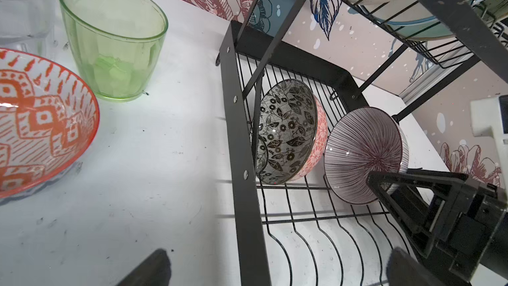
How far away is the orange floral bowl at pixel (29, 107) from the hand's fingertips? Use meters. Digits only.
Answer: 0.24
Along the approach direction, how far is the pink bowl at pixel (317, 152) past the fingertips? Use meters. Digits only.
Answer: 0.13
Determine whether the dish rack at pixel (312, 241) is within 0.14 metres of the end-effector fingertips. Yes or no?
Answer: No.
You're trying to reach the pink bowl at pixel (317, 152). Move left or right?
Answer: right
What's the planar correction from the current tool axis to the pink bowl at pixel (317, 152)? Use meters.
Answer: right 0.04 / down 0.03
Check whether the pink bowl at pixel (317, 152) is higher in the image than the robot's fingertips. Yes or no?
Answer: Yes.
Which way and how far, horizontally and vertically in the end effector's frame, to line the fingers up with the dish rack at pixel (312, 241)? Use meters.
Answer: right 0.05 / down 0.15
